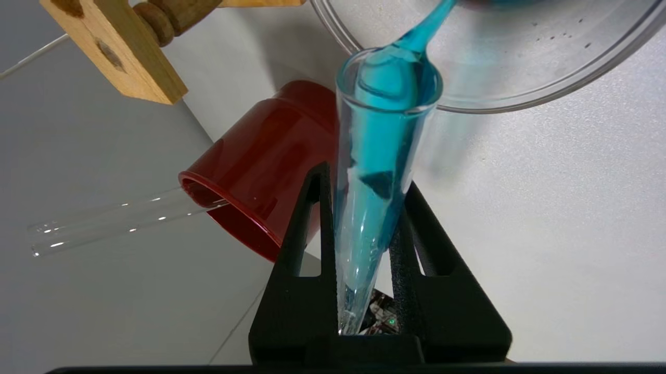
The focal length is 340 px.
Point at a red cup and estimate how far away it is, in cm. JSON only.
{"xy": [251, 170], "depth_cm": 16.4}
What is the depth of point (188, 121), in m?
0.366
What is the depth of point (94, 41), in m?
0.105
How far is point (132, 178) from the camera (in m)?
0.338
